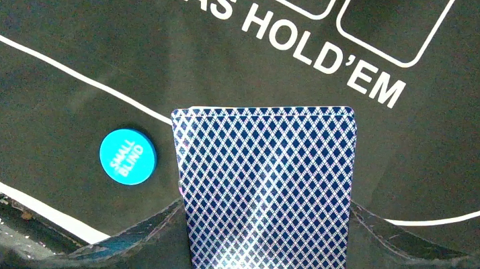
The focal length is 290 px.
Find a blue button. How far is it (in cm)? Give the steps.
Location: (127, 148)
Edge pixels: (99, 156), (156, 156)
Apparent span = 156 − 99 = 57 px
Real span ≈ 5.2 cm
Distance from the camera = focal length × real span ÷ apparent span = 290 × 5.2 ÷ 57 = 26.5 cm
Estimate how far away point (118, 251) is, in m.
0.07
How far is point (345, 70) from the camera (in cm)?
23.0
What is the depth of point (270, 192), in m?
0.11
